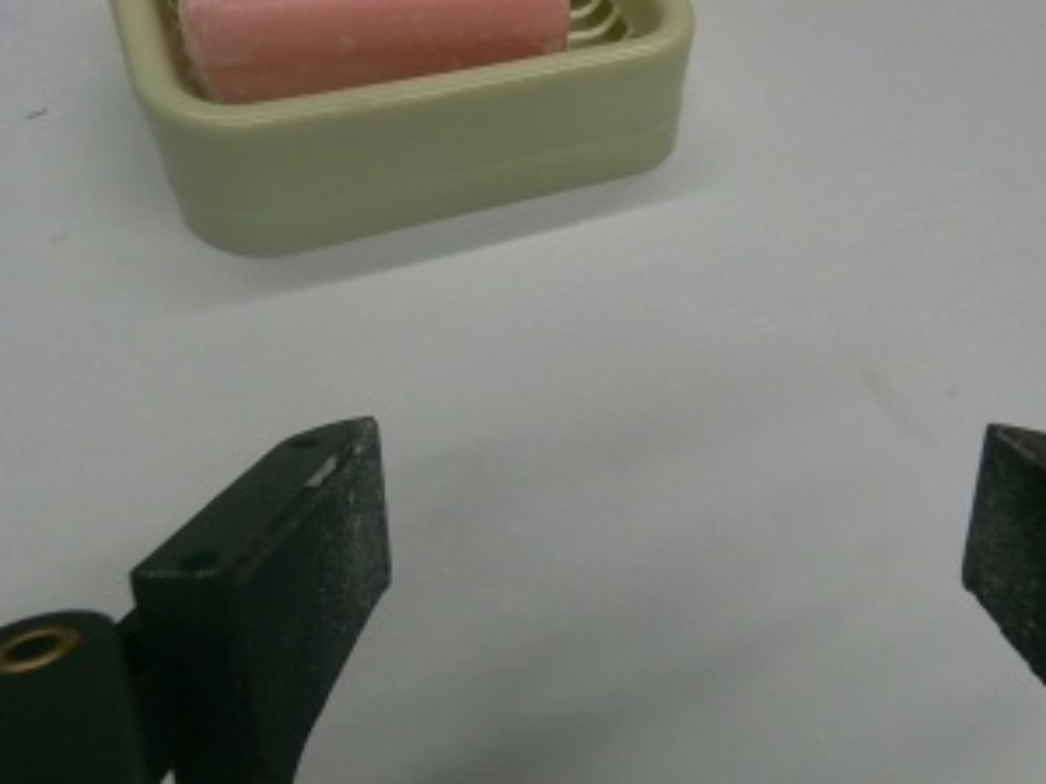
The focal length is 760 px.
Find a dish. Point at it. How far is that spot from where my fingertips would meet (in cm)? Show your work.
Where the fingertips would meet: at (666, 471), depth ~ 11.4 cm
Dish: at (425, 166), depth ~ 16.4 cm
Ahead = object depth - fingertip depth = 16.4 - 11.4 = 5.0 cm
Right of the fingertips ~ -4.8 cm
Down from the fingertips ~ -6.2 cm
Total distance = sqrt(ahead**2 + right**2 + down**2) = sqrt(5.0**2 + (-4.8)**2 + (-6.2)**2) = 9.3 cm
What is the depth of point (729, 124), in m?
0.208
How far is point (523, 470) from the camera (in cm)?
14.8
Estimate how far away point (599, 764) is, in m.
0.123
